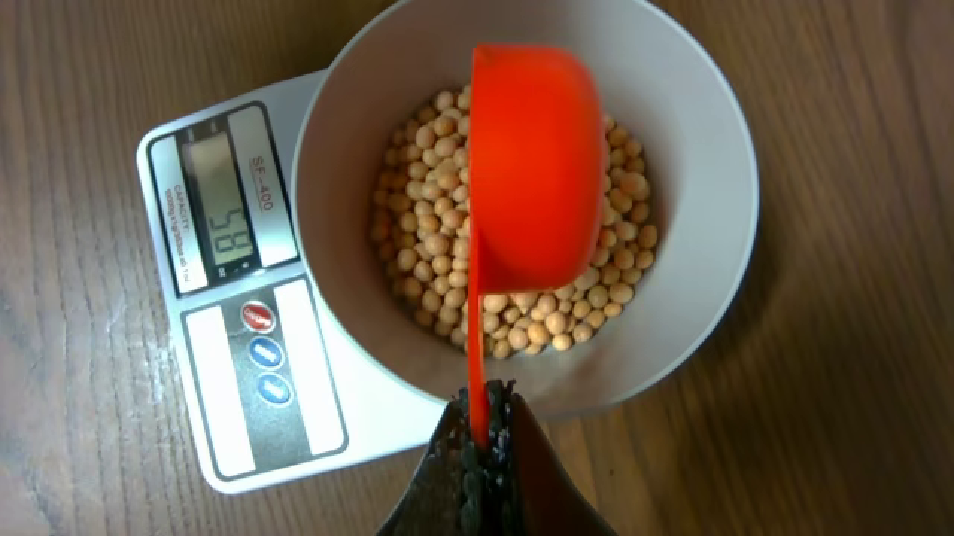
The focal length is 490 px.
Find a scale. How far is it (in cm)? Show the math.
Position in the image: (303, 410)
Opposite edges: (220, 104), (332, 468)
Apparent span = √((332 − 220)² + (468 − 104)²) = 381 px
Actual span ≈ 15.2 cm
Distance = focal length × actual span / apparent span = 490 × 15.2 / 381 = 19.5 cm
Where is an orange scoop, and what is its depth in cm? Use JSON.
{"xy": [538, 155], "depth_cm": 10.6}
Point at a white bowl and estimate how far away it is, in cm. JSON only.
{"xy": [403, 60], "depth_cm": 14.2}
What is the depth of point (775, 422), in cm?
19.7
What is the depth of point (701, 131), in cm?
13.2
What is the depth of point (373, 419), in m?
0.179
